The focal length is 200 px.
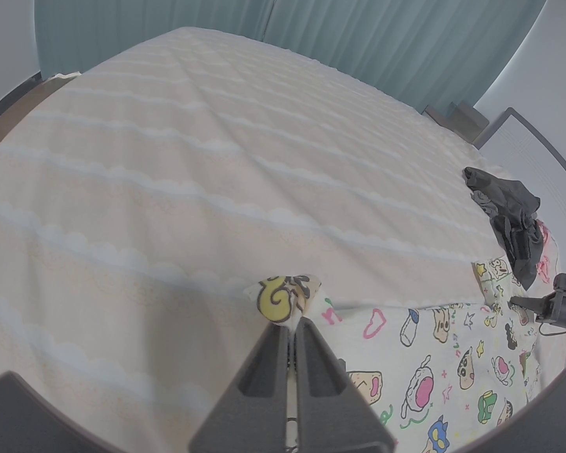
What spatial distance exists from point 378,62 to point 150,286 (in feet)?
4.84

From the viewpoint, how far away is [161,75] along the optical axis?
0.28 m

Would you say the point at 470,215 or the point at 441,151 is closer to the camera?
the point at 470,215

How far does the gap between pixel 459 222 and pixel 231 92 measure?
510 millimetres

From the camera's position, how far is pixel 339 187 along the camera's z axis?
253 mm

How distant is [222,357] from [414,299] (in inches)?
7.51

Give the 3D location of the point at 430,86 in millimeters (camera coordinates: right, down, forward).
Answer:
(1050, -986, 1041)

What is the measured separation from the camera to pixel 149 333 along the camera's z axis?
110 millimetres

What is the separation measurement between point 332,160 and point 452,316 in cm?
25.6

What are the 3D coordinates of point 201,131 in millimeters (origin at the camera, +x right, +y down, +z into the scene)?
(-102, -116, 227)

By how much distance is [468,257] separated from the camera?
0.917 ft

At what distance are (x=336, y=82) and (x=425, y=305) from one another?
28.11 inches

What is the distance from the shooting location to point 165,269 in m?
0.14

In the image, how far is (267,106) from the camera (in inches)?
12.48

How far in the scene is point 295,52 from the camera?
902 millimetres

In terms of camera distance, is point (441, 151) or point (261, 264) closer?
point (261, 264)

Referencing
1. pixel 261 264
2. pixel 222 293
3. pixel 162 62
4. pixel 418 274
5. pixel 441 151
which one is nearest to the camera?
pixel 222 293

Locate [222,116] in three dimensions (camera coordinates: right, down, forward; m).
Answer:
(-0.088, -0.154, 0.258)

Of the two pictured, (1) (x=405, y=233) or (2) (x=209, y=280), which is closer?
(2) (x=209, y=280)

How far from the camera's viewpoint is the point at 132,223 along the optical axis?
14.3cm

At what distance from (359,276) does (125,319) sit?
0.19m

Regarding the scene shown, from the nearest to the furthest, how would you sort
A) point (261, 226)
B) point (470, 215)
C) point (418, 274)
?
point (261, 226) → point (418, 274) → point (470, 215)

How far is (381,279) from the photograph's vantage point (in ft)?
0.62
